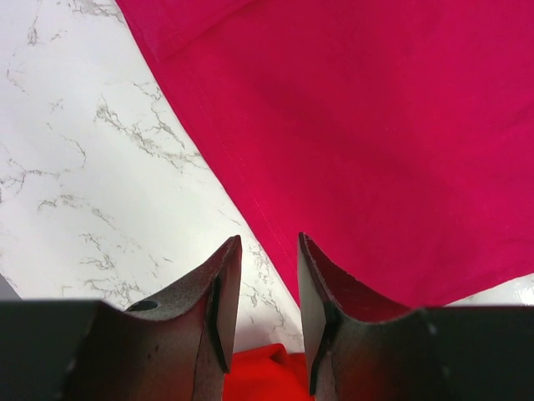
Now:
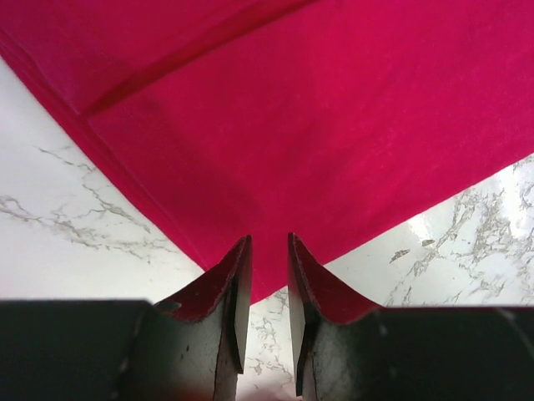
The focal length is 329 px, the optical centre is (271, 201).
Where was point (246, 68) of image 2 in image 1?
[248, 36]
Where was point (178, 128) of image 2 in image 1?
[206, 73]
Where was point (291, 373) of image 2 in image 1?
[283, 317]
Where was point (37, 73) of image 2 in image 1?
[139, 39]
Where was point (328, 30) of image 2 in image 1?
[300, 12]
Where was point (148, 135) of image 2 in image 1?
[189, 77]
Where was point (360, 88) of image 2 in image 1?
[326, 51]
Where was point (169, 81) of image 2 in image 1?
[203, 43]
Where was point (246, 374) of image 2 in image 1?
[244, 303]
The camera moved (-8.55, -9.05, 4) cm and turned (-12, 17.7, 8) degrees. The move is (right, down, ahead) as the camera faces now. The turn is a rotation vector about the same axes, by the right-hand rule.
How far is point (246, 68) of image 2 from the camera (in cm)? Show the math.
Match in image 1: (248, 36)
Lens distortion: small
Corrected for the turn = (248, 36) rotated by (12, -17.7, -8) degrees = (92, -70)
Shift in x = 92 - 246 = -154 px
Pixels from centre = 92 - 271 = -179 px
Depth = (focal length * move right - pixels from centre * move ahead) / shift = (329 * (-8.55) - (-179) * 4) / (-154) = (-2812.95 - (-716)) / (-154) = -2096.95 / (-154) = 13.6 cm
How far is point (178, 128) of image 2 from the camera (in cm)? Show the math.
Match in image 1: (206, 73)
Lens distortion: small
Corrected for the turn = (206, 73) rotated by (12, -17.7, -8) degrees = (44, -19)
Shift in y = -19 - 128 = -147 px
Pixels from centre = -19 - 201 = -220 px
Depth = (focal length * move down - pixels from centre * move ahead) / shift = (329 * (-9.05) - (-220) * 4) / (-147) = (-2977.45 - (-880)) / (-147) = -2097.45 / (-147) = 14.3 cm
